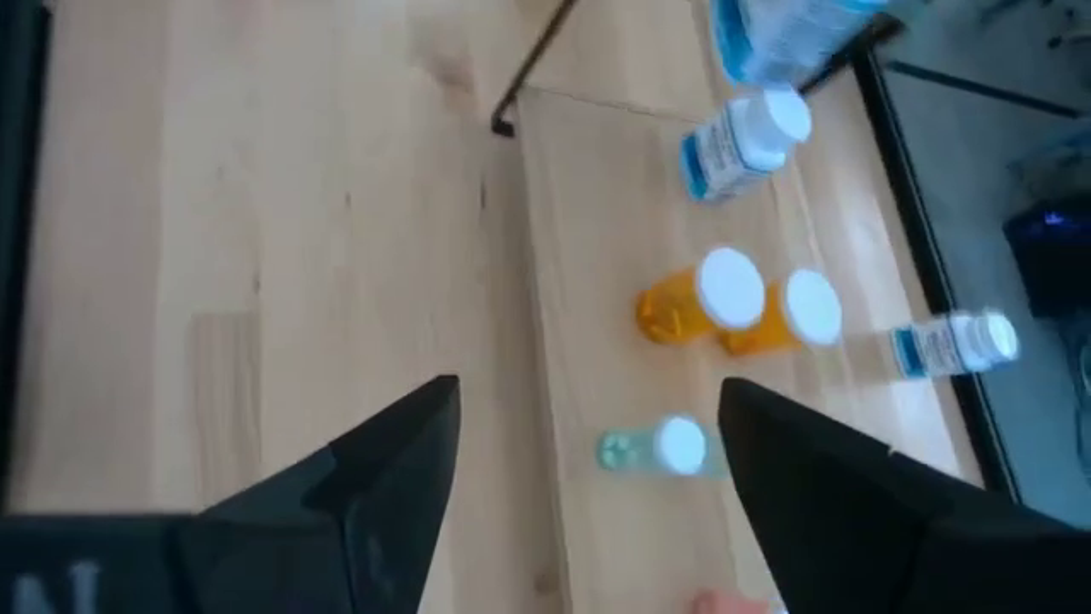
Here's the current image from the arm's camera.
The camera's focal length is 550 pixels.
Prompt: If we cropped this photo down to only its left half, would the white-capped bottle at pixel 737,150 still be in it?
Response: no

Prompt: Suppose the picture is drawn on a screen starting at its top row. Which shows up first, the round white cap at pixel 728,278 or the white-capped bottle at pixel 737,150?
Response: the white-capped bottle

